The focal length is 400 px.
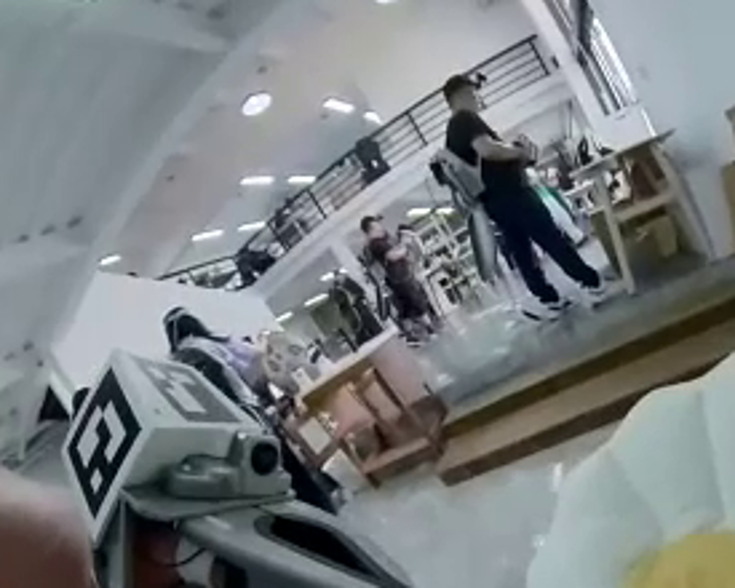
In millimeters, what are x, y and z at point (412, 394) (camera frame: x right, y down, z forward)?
(246, 577, 2388)

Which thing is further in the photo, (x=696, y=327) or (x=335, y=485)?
(x=335, y=485)

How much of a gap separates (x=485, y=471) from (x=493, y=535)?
490 mm

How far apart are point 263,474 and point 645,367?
1868 mm

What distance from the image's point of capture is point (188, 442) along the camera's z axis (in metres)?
0.206

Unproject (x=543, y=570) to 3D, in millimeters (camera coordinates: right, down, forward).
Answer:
(338, 587, 672)

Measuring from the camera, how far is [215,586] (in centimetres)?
15.2

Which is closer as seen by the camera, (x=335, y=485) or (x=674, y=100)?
(x=674, y=100)

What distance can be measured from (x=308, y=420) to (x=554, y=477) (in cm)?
154.4

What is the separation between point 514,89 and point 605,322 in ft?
19.932

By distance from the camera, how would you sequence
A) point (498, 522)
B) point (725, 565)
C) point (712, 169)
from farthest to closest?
1. point (712, 169)
2. point (498, 522)
3. point (725, 565)

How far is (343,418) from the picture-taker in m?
2.548

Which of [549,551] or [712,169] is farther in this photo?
[712,169]

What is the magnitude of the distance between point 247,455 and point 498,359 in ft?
7.792

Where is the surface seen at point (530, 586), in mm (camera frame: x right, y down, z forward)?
(307, 626, 673)

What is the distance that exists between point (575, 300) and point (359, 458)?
1.783 metres

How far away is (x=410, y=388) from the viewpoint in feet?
7.839

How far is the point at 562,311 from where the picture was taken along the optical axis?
2.514m

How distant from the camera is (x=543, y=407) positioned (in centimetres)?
182.4

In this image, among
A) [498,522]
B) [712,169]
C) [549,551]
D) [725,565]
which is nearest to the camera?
[725,565]

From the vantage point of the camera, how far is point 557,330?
2.300 metres

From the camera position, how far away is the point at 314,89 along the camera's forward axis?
300.29 inches

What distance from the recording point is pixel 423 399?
8.055 feet
